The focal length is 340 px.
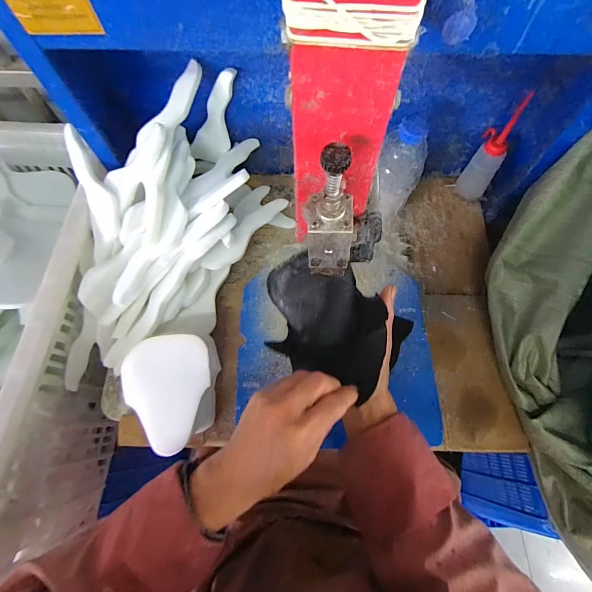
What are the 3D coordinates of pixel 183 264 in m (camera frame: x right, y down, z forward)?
(-0.169, -0.048, 0.511)

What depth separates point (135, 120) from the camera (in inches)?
21.46

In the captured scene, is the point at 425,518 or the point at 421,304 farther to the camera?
the point at 421,304

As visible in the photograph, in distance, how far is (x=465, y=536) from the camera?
1.040 ft

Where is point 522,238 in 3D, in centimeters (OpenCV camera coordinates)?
(31.8, -8.2, 47.7)

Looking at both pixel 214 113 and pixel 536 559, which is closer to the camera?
pixel 214 113

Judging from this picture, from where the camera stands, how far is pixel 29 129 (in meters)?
0.59

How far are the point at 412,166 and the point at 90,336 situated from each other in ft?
1.87

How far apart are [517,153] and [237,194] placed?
487mm

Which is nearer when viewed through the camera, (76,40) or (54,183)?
(76,40)

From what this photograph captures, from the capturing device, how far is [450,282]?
0.57 metres

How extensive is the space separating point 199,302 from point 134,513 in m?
0.30

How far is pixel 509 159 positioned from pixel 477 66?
0.18m

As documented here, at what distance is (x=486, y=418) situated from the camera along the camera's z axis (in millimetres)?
497

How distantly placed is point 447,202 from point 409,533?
1.757 feet

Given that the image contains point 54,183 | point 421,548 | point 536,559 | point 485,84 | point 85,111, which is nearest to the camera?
point 421,548

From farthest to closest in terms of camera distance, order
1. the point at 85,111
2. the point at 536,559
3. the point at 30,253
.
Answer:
the point at 536,559, the point at 30,253, the point at 85,111

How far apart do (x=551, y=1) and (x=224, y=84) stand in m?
0.39

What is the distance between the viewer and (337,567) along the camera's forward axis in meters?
0.39

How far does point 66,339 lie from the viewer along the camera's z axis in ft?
1.86

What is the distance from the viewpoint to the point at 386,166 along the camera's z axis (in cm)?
52.3

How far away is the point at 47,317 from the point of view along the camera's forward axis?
0.46m

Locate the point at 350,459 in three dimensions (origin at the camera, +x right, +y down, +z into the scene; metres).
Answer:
(0.057, 0.172, 0.357)
